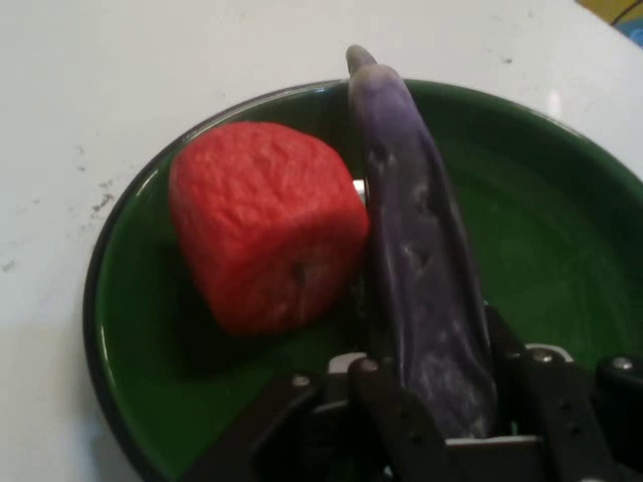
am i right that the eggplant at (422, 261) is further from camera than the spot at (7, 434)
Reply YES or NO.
NO
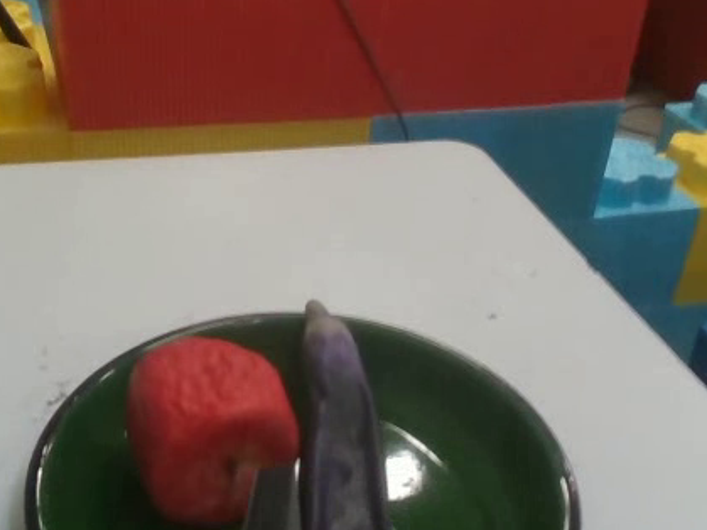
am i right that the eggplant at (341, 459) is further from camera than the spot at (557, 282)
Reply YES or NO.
NO
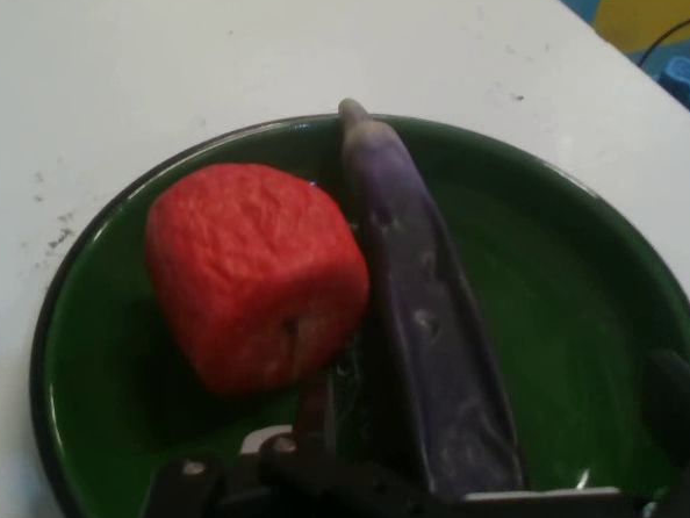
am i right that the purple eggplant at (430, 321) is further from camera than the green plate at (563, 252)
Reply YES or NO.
NO
